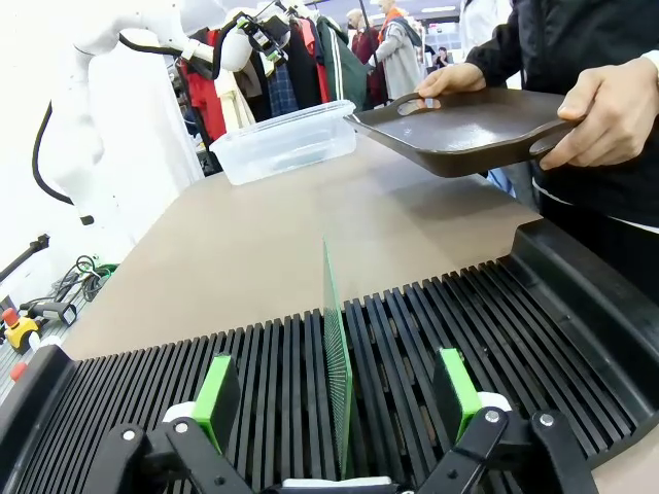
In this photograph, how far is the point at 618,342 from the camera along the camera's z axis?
0.513 feet

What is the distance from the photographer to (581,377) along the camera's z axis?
0.163 meters

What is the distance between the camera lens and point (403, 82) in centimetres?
294.4

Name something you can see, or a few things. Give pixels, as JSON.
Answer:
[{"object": "PCB", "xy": [333, 309]}]

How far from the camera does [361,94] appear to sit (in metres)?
1.817

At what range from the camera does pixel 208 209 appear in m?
0.694

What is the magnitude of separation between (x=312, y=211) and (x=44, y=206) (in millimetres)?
1370

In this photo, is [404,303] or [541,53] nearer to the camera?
[404,303]

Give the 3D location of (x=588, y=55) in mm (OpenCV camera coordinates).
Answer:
(315, -244, 325)

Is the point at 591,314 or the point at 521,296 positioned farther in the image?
the point at 521,296

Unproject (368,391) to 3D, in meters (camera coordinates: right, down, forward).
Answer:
(0.022, 0.077, 0.199)

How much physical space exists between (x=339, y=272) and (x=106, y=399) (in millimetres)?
243

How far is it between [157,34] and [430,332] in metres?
0.959

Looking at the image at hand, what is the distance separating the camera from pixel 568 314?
0.658 ft

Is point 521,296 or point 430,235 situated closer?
point 521,296

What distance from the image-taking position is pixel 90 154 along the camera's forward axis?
80.8cm

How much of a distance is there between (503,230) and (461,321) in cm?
17.0

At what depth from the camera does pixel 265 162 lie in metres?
0.774
